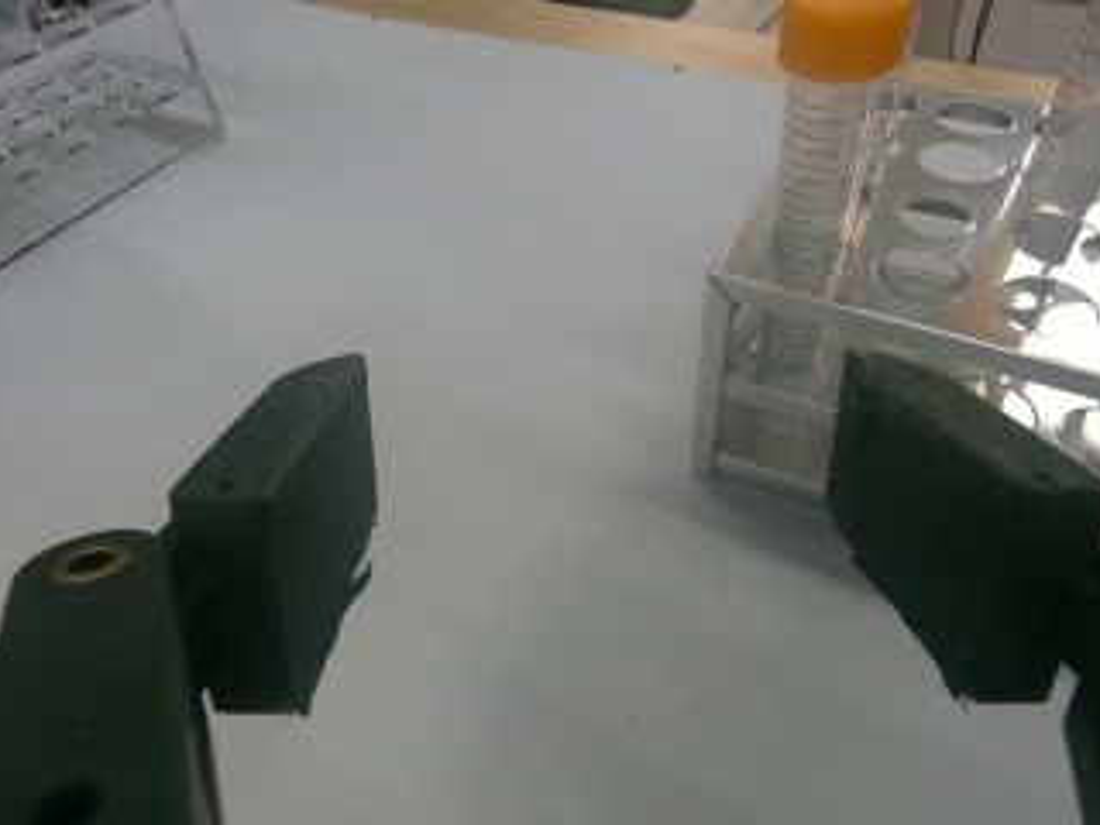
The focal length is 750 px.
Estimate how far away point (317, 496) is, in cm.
8.0
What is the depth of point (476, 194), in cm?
32.1
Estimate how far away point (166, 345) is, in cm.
27.0
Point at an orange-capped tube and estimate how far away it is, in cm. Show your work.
Position in the image: (847, 36)
Edge pixels: (782, 41), (905, 41)
Apparent span = 905 - 782 = 123 px
Physical span ≈ 1.9 cm
Depth = focal length · physical span / apparent span = 750 · 1.9 / 123 = 11.6 cm
